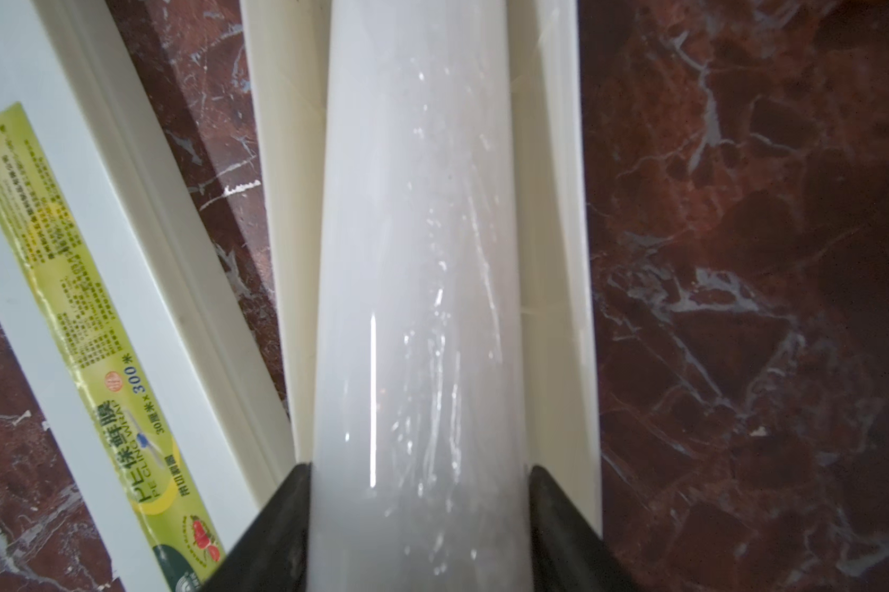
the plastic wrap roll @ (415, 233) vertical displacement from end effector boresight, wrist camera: Up: 5.9 cm.
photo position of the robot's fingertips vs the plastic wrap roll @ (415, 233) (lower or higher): Lower.
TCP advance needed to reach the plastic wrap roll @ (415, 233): 1.6 cm.
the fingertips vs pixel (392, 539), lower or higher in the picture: Higher.
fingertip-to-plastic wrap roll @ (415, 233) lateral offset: Left: 0.1 cm.
